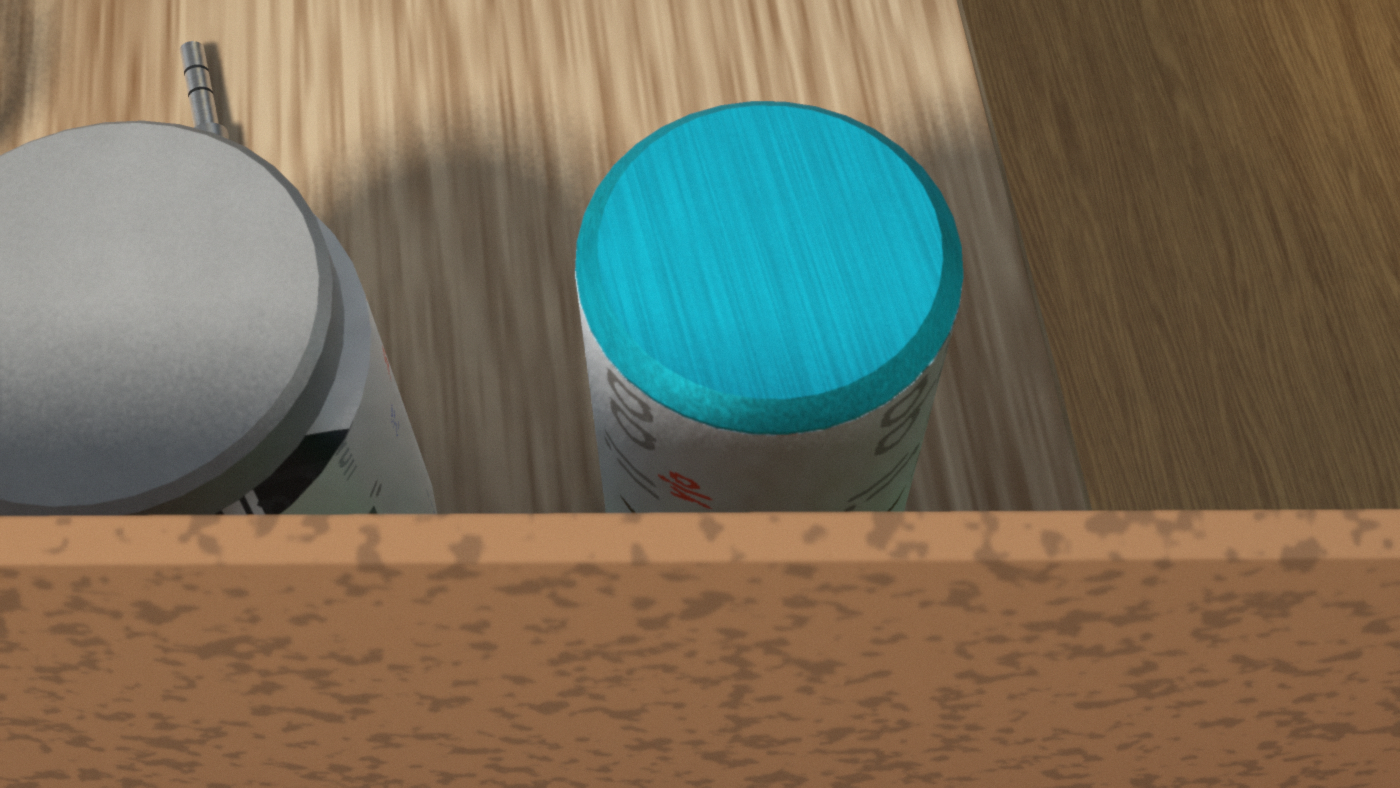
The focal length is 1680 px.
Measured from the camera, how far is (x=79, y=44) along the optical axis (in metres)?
0.46

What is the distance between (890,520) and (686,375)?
120mm

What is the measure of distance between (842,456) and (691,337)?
0.03 meters

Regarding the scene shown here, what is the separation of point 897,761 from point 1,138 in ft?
1.08

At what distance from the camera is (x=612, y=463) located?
1.053 ft

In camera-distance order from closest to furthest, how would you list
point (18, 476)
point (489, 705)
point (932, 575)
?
point (932, 575)
point (489, 705)
point (18, 476)

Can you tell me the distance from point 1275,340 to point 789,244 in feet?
3.33

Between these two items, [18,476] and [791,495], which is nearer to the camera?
[18,476]

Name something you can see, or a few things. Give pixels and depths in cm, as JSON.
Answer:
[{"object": "jar", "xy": [186, 339], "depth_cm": 28.5}]

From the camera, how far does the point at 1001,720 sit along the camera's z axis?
0.20 meters

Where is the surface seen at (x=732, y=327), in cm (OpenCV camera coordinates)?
(0.5, -1.1, 27.6)

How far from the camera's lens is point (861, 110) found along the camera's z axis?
446 millimetres

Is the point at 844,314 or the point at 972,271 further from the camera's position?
the point at 972,271

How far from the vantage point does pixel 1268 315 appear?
4.022 feet

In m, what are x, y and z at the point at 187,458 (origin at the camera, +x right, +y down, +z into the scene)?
(-0.084, 0.011, 0.275)

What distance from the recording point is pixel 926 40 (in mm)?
456

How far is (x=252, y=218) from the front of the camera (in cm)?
29.6

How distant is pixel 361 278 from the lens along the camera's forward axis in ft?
1.39
